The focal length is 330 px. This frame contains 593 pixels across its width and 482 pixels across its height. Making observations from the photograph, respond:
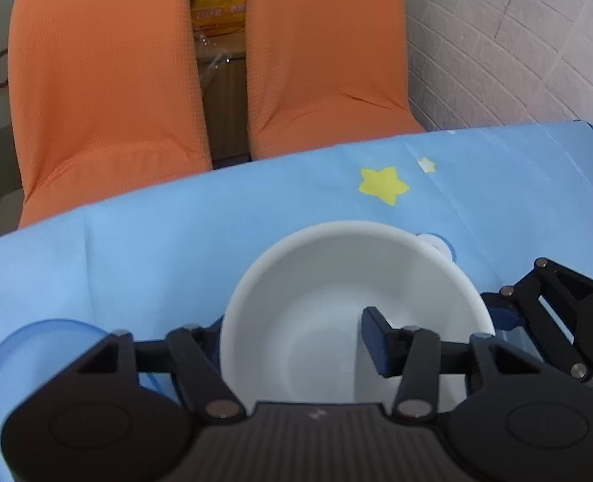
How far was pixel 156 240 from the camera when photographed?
18.4cm

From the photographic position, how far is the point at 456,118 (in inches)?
28.66

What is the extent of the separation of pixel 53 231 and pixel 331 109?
62.5 centimetres

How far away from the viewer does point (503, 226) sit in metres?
0.23

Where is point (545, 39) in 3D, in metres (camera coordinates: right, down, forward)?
(0.487, -0.404, 0.411)

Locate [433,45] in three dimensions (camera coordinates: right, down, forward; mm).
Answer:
(359, -525, 703)

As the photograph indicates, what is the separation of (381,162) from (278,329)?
6.26 inches

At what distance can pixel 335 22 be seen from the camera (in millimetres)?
555

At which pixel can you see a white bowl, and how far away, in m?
[346, 293], 0.154 m

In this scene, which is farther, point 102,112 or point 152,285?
point 102,112

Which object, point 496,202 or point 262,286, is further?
point 496,202

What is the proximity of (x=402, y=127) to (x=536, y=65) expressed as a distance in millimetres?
348

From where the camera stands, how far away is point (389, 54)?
635 millimetres

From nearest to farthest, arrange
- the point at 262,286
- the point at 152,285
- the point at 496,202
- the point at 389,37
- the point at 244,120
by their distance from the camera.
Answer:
the point at 262,286
the point at 152,285
the point at 496,202
the point at 389,37
the point at 244,120

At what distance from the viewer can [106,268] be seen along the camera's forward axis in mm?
169

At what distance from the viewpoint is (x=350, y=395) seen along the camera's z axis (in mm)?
143

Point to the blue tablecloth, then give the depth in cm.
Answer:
(266,200), 20.9 cm

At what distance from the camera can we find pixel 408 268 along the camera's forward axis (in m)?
0.14

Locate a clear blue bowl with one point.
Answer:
(26, 363)

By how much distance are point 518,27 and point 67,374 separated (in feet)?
2.66
